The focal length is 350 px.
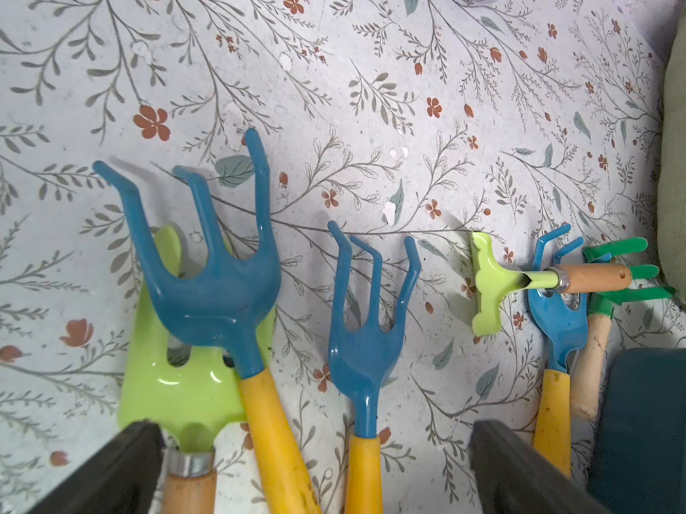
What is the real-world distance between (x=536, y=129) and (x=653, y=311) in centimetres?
22.3

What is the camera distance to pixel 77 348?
14.8 centimetres

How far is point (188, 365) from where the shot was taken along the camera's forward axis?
0.160m

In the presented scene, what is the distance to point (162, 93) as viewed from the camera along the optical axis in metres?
0.177

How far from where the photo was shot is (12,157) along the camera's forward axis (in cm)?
14.4

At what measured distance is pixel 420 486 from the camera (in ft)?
0.727

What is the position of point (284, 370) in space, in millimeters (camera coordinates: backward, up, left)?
(-191, -58, 33)

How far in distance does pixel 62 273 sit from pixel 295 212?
0.117 m

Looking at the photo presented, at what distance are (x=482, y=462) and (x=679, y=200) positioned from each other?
0.400 metres

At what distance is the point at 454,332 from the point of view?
0.823 ft

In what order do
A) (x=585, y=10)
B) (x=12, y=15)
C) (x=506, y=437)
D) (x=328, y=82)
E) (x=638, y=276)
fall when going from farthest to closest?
(x=585, y=10), (x=638, y=276), (x=328, y=82), (x=12, y=15), (x=506, y=437)

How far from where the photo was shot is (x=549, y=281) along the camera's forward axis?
27.9 cm

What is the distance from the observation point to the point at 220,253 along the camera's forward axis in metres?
0.164

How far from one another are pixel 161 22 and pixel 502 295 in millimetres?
277

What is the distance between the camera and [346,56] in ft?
0.780

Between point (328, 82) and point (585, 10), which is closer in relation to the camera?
point (328, 82)

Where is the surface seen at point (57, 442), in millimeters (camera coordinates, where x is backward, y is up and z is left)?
(-142, -73, 120)

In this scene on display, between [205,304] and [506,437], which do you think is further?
[205,304]

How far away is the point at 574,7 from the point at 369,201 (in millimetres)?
368

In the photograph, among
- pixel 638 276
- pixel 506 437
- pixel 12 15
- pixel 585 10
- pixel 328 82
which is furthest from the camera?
pixel 585 10

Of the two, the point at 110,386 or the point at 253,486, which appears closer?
the point at 110,386

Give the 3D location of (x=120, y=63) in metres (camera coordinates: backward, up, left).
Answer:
(-0.169, 0.094, 0.115)

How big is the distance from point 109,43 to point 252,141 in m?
0.084
